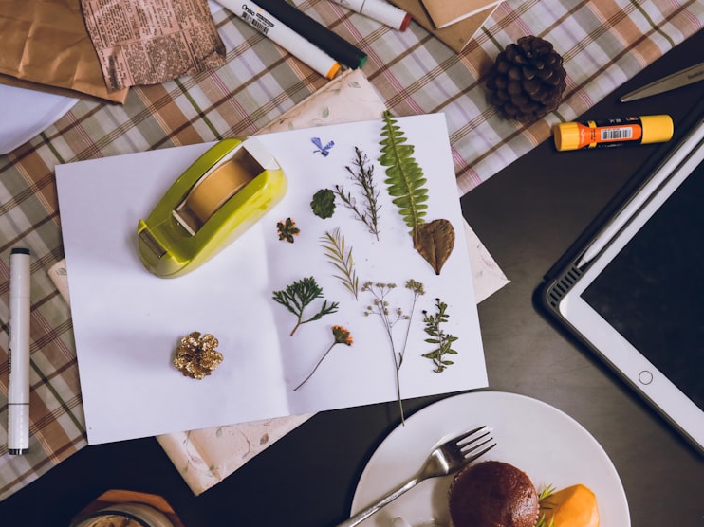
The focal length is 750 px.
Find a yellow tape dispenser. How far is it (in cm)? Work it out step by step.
Location: (210, 207)
Endpoints: (145, 265), (270, 154)
Apparent size = sqrt((270 - 145)^2 + (265 - 154)^2) = 167 px
Physical size ≈ 12.7 cm
Distance from the camera = focal length * physical size / apparent size = 750 * 12.7 / 167 = 57.0 cm
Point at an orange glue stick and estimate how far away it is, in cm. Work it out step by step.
Location: (613, 133)
Endpoints: (553, 137), (673, 127)
Apparent size = sqrt((673 - 553)^2 + (137 - 127)^2) = 120 px
Physical size ≈ 9.7 cm
Distance from the camera = focal length * physical size / apparent size = 750 * 9.7 / 120 = 60.6 cm
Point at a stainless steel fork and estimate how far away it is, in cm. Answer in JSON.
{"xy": [429, 470], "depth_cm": 59.3}
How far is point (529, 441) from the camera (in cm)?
60.0
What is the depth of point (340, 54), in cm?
60.3
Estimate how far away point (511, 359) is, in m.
0.616
